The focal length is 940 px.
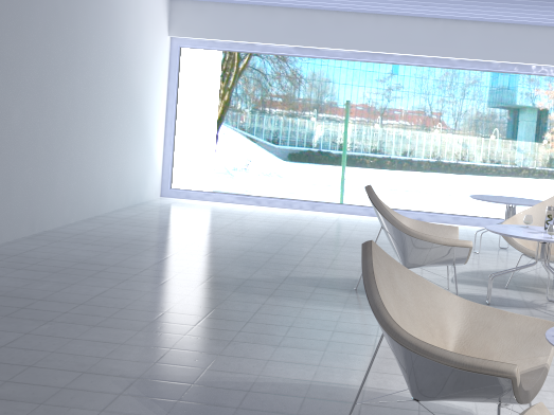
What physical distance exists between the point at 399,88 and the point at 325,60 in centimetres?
111

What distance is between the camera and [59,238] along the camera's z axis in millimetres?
7994

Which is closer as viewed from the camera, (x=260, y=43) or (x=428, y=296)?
(x=428, y=296)

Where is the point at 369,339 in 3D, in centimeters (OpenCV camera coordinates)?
(52, 74, 525)

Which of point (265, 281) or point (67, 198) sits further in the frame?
point (67, 198)

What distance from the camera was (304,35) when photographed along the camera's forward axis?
37.2 feet

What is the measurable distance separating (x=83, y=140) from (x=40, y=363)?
4.99 metres

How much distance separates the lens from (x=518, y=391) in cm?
312

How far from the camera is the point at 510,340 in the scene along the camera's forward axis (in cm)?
380

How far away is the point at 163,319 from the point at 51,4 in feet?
12.4

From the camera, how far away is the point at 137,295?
5.95 meters

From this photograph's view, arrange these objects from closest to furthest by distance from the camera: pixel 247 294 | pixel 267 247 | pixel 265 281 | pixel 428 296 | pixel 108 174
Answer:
1. pixel 428 296
2. pixel 247 294
3. pixel 265 281
4. pixel 267 247
5. pixel 108 174

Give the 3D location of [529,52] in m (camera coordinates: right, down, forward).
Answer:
(2.98, -1.83, 10.96)

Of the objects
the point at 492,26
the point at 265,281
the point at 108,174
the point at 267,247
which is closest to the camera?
the point at 265,281

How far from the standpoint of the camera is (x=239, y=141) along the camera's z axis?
1341 centimetres

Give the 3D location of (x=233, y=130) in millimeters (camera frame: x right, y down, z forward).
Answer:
(-614, -1093, 13411)

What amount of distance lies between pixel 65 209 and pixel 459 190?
6.15 m

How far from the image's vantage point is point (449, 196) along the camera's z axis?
13.0 meters

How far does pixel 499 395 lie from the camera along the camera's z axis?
319 cm

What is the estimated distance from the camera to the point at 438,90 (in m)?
12.9

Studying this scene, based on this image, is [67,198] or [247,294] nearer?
[247,294]

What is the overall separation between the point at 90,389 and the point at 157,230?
4.96 meters

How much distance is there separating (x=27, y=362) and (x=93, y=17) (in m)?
5.38
